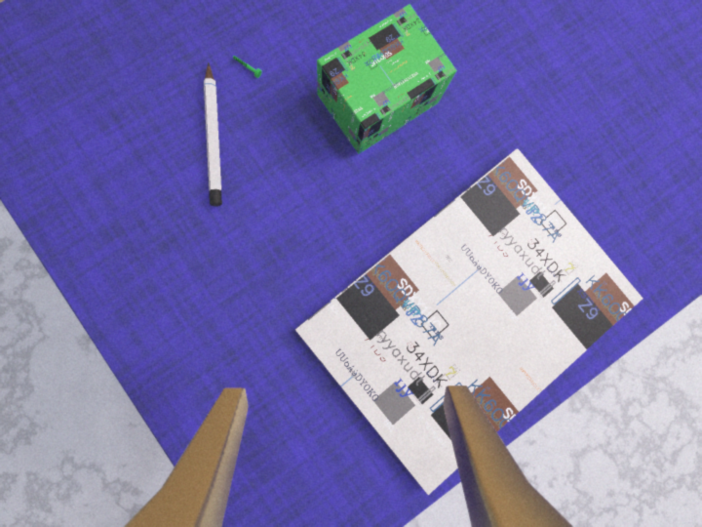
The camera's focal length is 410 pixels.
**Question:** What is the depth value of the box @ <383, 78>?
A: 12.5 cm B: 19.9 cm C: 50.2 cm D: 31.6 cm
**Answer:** D

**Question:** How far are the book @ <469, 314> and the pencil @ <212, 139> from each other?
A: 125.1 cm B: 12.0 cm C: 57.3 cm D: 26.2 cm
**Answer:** D

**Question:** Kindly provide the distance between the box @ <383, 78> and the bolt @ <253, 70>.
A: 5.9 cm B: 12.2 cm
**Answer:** B

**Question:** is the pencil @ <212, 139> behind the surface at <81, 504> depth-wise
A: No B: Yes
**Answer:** A

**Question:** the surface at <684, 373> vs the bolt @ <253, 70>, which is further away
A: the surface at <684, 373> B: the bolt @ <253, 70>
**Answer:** A

